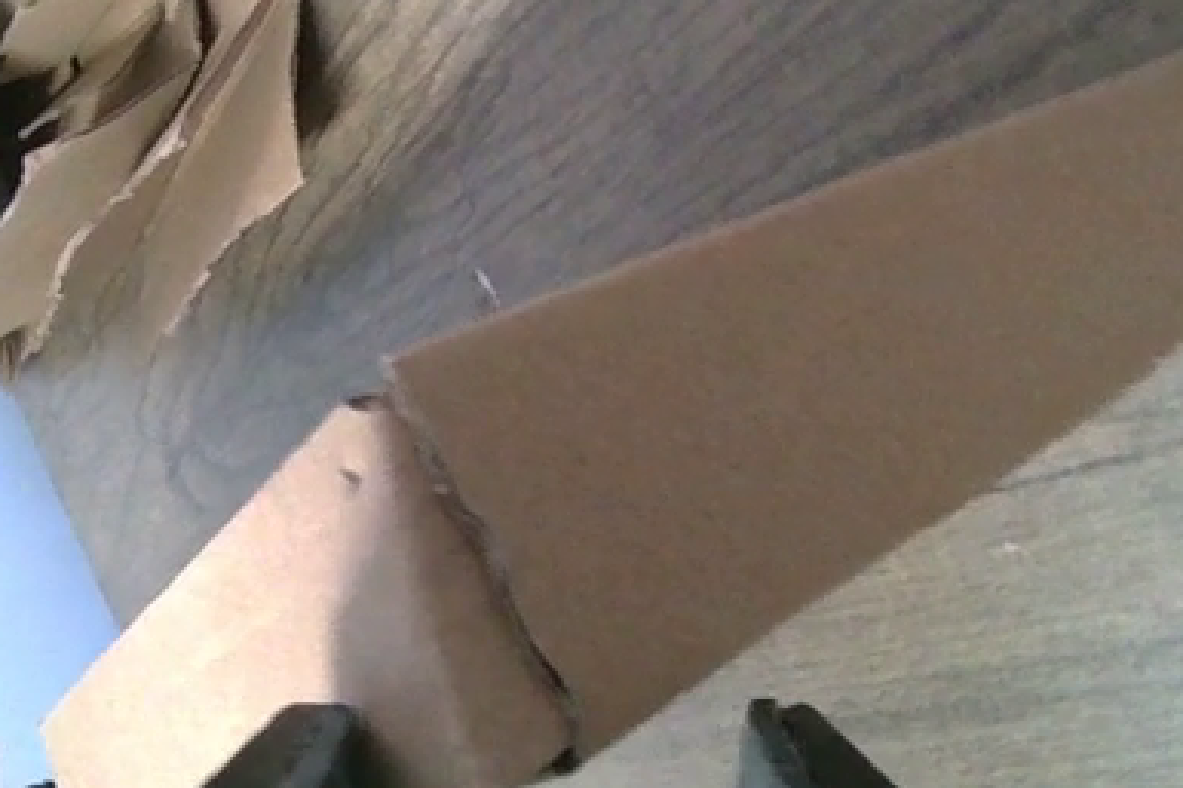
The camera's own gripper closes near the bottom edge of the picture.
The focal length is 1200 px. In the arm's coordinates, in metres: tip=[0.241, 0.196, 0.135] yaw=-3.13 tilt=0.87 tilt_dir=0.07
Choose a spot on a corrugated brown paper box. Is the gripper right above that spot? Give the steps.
Corrugated brown paper box: at (602, 482)
Where the gripper would land: (550, 775)
Offset right in the picture ~ -0.003 m
Offset up in the picture ~ 0.024 m
Picture right, in the arm's axes = (cos(yaw), sin(yaw)) = (cos(-3.13), sin(-3.13)) = (-1.000, -0.012)
Picture up, in the arm's axes = (-sin(yaw), cos(yaw)) = (0.012, -1.000)
Move = offset right * picture right + offset up * picture up = -0.003 * (-1.000, -0.012) + 0.024 * (0.012, -1.000) = (0.003, -0.024) m
Target = tip + move = (0.241, 0.196) + (0.003, -0.024) = (0.244, 0.172) m
Length of the move = sqrt(0.003**2 + (-0.024)**2) = 0.024 m
Lined up (within 0.02 m)? 0.024 >= 0.02, so no
